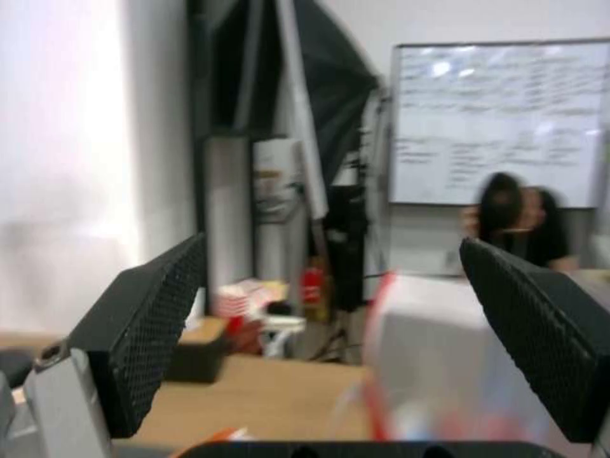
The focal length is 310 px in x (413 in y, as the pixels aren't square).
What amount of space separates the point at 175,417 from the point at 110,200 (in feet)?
1.318

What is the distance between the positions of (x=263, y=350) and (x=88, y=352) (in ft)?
3.506

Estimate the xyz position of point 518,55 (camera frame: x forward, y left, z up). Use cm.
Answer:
(206.4, -142.3, 87.0)

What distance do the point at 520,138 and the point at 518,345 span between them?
255.9 centimetres

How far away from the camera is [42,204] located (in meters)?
0.735

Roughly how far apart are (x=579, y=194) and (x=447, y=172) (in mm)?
932

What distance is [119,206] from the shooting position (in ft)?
2.350

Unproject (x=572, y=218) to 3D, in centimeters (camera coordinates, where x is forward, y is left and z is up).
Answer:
(230.2, -199.3, 5.4)

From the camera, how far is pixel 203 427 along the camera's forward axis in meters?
0.565

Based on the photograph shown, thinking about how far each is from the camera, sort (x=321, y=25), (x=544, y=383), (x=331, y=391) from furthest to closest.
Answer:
(x=321, y=25) → (x=331, y=391) → (x=544, y=383)

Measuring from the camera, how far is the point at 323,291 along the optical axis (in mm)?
2573

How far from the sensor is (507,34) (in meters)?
2.105

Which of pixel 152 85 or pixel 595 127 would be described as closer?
pixel 152 85

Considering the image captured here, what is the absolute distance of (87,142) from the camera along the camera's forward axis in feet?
2.284

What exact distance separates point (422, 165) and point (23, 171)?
2.187 metres

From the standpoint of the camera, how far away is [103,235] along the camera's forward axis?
73.2cm

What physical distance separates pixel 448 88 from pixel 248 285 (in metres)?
1.752

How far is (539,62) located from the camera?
205.4 centimetres

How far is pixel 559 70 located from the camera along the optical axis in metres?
2.047

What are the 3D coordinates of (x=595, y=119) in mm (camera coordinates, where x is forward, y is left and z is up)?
(2073, -1943, 549)

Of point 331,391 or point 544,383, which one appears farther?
point 331,391

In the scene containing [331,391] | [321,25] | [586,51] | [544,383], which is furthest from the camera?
[586,51]
